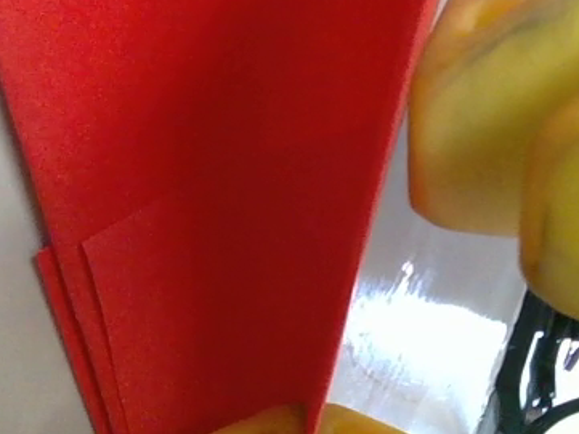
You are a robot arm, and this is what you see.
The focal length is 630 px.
**Is it the spot at x=401, y=229 or the spot at x=117, y=40 that's farther from the camera?**
the spot at x=401, y=229

**what is distance of the spot at x=185, y=210 to the camera**
roughly 8.0 cm

**Is the spot at x=263, y=114 more than 11 cm from where the picture was taken? Answer yes or no.**
no

